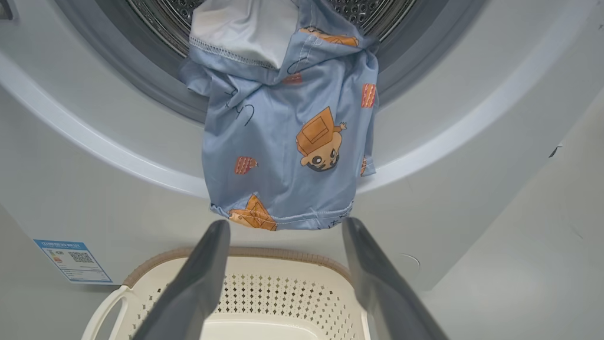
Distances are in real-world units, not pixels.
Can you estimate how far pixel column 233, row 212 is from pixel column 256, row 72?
5.0 inches

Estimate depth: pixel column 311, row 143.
9.8 inches

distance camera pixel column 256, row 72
9.0 inches

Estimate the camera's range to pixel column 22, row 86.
8.4 inches

